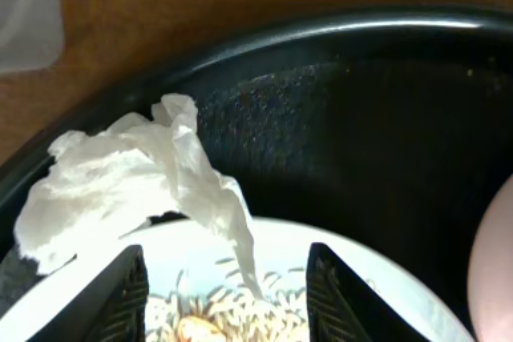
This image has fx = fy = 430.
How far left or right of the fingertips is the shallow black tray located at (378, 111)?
From here, 5.3 cm to the right.
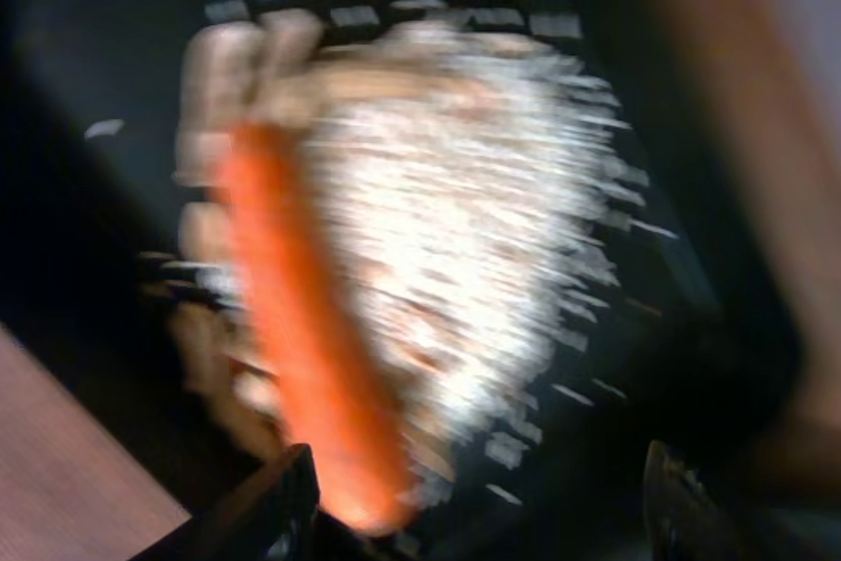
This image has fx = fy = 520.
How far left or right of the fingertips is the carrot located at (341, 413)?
From here, 4.3 cm to the left.
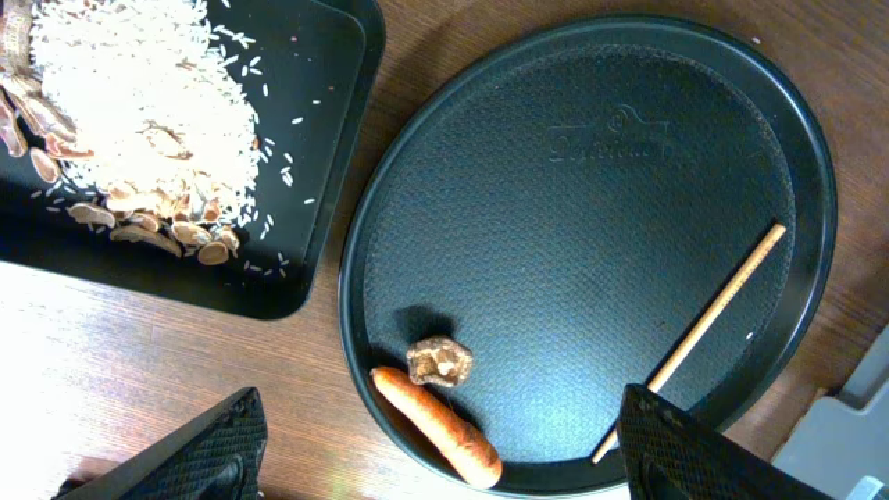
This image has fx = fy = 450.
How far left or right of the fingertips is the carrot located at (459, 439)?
From here, 1.0 cm to the right.
